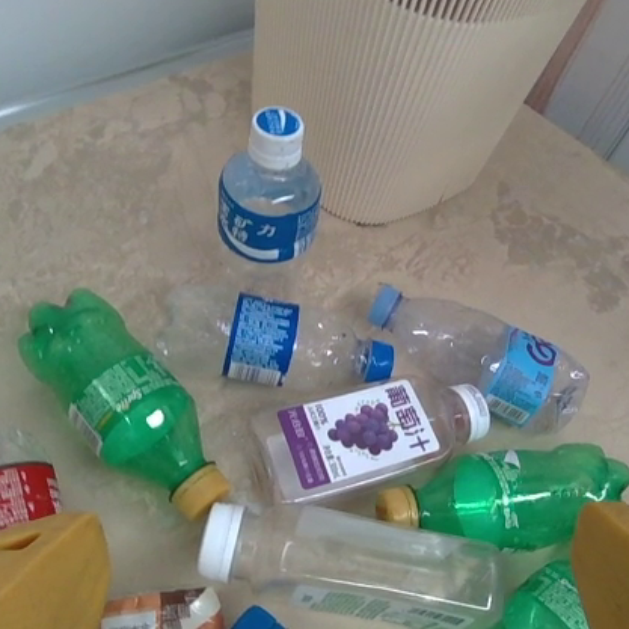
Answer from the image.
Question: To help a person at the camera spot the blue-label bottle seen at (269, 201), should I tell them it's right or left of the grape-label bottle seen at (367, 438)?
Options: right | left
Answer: left

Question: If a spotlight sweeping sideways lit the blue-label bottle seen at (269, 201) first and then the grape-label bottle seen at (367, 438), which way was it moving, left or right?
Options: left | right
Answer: right

